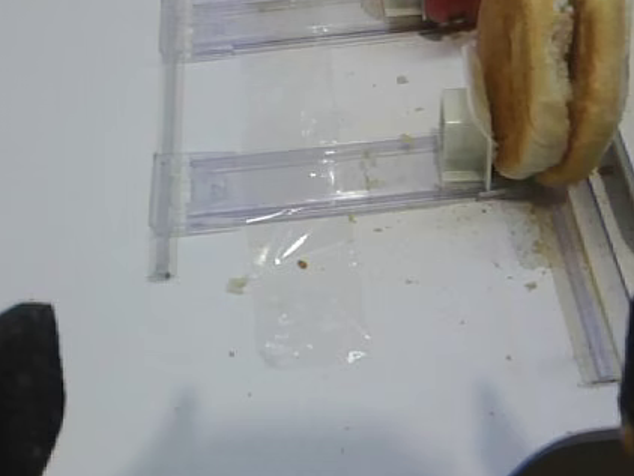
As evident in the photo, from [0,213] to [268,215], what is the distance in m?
0.119

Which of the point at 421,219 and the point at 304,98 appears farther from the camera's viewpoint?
the point at 304,98

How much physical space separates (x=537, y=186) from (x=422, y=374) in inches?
3.91

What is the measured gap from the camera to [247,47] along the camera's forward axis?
0.371 m

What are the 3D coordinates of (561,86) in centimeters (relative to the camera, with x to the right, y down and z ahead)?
(8.4, -5.2, 24.9)

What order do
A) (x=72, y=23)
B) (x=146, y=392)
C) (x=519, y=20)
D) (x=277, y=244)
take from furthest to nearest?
(x=72, y=23) → (x=277, y=244) → (x=146, y=392) → (x=519, y=20)

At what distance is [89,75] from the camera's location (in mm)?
369

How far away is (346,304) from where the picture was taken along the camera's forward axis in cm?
29.9

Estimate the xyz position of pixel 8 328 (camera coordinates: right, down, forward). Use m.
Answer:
(-0.042, 0.012, 0.104)

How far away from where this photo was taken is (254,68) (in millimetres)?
364

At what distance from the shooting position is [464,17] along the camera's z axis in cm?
35.3

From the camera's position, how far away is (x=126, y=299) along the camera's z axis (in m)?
0.307

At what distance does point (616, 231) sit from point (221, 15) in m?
0.224

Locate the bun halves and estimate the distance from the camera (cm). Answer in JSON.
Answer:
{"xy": [552, 63], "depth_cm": 24.7}

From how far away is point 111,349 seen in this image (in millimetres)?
298

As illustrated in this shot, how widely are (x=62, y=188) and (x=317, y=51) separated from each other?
13.9 cm

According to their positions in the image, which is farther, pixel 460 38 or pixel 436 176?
pixel 460 38

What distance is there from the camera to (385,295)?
0.300 metres
